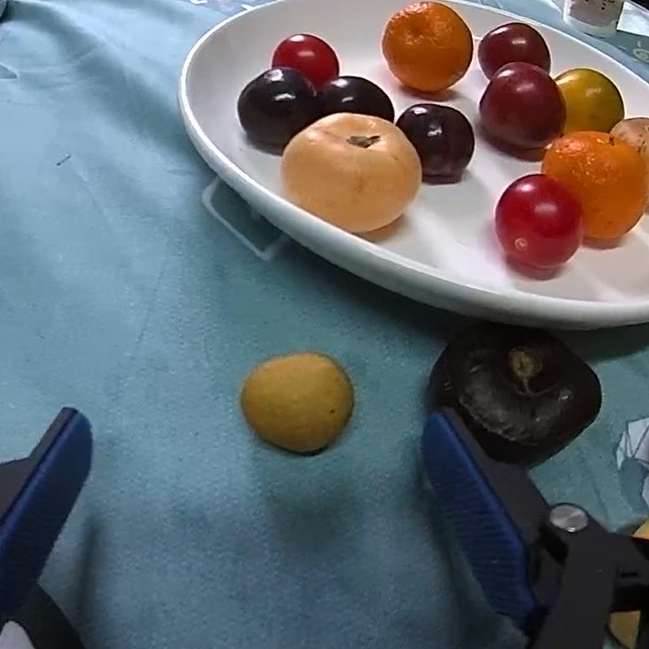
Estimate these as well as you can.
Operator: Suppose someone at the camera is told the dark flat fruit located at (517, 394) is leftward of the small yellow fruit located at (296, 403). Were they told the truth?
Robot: No.
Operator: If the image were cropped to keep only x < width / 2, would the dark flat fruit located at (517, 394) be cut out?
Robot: Yes.
